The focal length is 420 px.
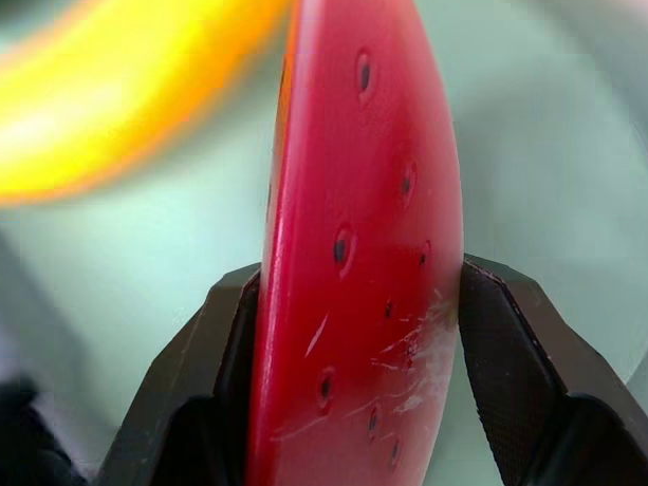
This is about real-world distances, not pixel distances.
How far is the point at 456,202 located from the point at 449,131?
0.016 meters

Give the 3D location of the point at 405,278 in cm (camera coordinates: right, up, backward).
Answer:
(1.5, -0.6, -7.6)

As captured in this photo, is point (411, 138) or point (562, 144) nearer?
point (411, 138)

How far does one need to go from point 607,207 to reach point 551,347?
0.067m

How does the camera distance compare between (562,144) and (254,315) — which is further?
(562,144)

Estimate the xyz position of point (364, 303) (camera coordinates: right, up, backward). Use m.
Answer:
(0.007, -0.010, -0.068)

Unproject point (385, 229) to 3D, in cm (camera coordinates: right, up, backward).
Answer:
(1.0, 0.2, -7.1)

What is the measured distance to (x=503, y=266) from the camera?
0.276ft

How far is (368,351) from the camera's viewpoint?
0.231ft

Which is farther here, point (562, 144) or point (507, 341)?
point (562, 144)

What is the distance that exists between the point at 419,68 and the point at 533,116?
2.20 inches

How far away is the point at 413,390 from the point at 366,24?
0.067m

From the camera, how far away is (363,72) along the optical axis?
2.52 inches

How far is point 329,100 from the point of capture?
0.060m

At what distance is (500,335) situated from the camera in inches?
2.93

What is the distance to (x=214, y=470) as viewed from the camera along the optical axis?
62mm

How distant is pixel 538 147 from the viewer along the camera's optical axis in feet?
0.377

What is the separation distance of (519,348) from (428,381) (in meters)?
0.025

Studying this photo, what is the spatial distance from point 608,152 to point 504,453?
0.280 ft

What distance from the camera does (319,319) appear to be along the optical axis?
62 millimetres

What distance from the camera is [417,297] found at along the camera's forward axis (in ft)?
0.259
